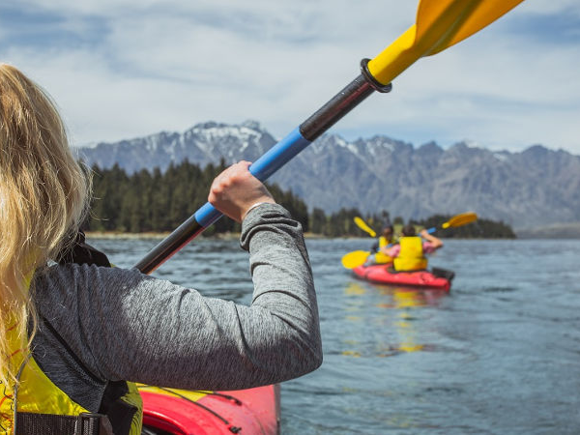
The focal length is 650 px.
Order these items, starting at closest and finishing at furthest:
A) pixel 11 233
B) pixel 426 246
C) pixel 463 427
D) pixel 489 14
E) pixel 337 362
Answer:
pixel 11 233 → pixel 489 14 → pixel 463 427 → pixel 337 362 → pixel 426 246

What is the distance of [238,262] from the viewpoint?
2860cm

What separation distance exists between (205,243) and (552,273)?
3204cm

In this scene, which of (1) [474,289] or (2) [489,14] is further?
(1) [474,289]

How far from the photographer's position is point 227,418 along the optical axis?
11.8ft

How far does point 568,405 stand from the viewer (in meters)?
7.00

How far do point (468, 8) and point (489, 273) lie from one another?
2762cm

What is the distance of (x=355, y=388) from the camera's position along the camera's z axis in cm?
738

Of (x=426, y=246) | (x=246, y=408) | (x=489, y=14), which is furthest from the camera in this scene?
(x=426, y=246)

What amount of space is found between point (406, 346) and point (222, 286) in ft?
28.3

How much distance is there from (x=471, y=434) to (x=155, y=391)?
3.45 meters

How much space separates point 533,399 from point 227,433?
489cm

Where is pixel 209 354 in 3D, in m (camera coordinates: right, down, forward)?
(-0.15, 0.26, 1.21)

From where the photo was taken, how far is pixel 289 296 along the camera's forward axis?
125 cm

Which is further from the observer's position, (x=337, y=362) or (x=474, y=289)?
(x=474, y=289)

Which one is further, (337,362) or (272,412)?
(337,362)

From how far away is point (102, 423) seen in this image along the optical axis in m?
1.29

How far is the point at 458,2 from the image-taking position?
1656mm

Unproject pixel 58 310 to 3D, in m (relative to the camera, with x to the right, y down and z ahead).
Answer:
(-0.44, 0.18, 1.20)

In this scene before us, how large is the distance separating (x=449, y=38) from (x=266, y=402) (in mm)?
2915

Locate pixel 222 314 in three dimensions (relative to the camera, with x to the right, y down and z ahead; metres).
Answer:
(-0.13, 0.18, 1.22)

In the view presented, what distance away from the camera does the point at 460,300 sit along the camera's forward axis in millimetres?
16182

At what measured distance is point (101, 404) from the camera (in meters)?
1.44
